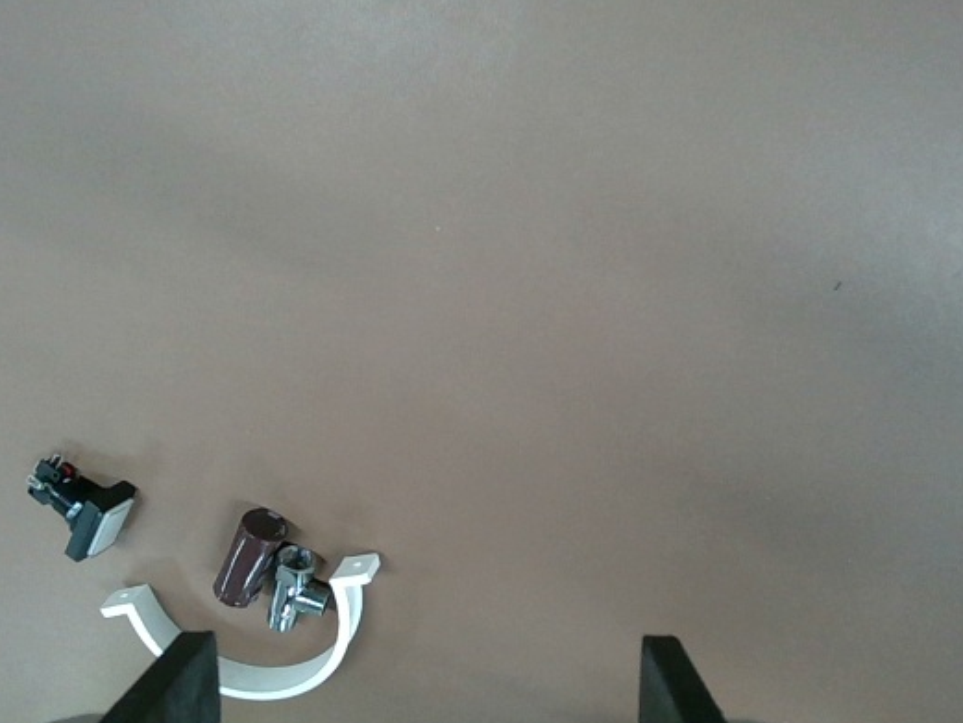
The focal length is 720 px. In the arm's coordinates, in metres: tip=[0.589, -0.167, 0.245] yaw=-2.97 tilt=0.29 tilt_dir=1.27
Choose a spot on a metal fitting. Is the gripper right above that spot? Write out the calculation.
Metal fitting: at (291, 594)
Spot straight below the gripper: (514, 363)
Offset right in the picture ≈ -0.141 m
Offset up in the picture ≈ -0.154 m
Picture right, in the arm's axes = (cos(yaw), sin(yaw)) = (cos(-2.97), sin(-2.97)) = (-0.985, -0.171)
Picture up, in the arm's axes = (-sin(yaw), cos(yaw)) = (0.171, -0.985)
Move = offset right × picture right + offset up × picture up = -0.141 × (-0.985, -0.171) + (-0.154) × (0.171, -0.985) = (0.113, 0.176) m
New position = tip + move = (0.589, -0.167) + (0.113, 0.176) = (0.702, 0.009) m
Length of the move = √(0.113² + 0.176²) = 0.209 m
Lined up (within 0.02 m)? 0.209 ≥ 0.02, so no
